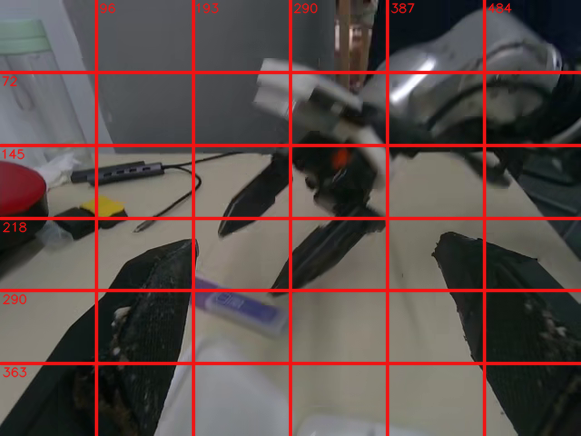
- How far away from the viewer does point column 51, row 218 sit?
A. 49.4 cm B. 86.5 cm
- A.
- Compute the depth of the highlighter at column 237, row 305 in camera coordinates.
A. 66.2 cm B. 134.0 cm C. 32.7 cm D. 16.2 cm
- C.
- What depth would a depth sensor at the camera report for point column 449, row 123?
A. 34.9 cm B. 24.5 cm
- B.
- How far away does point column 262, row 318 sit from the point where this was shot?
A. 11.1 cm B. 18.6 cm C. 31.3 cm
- C.
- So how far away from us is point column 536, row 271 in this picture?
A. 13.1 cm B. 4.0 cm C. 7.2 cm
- C.
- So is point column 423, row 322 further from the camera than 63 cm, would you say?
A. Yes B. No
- B.
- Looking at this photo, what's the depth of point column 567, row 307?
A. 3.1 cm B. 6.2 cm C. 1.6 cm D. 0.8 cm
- B.
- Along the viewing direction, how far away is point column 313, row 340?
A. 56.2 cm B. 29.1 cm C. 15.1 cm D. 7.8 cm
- B.
